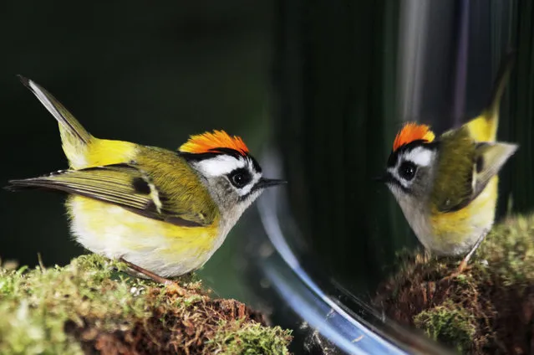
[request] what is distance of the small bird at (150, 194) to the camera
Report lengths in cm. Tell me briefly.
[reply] Approximately 28.5 cm.
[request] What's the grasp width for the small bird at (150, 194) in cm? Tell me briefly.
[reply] Maybe 3.4 cm.
